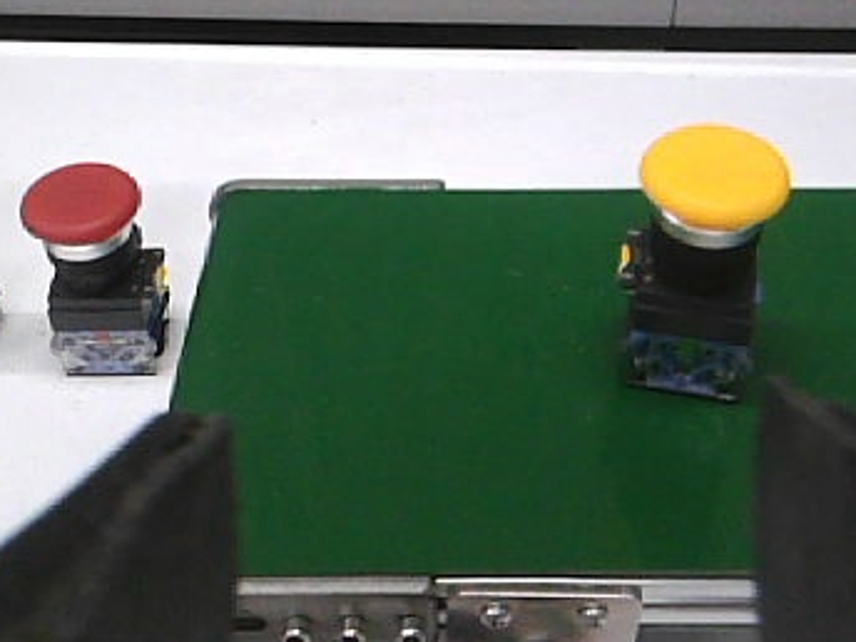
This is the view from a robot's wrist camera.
Looking at the red mushroom-head button near (x=80, y=205), how wide is it?
Answer:
Approx. 37mm
please estimate depth for the red mushroom-head button near (x=80, y=205)
Answer:
Approx. 401mm
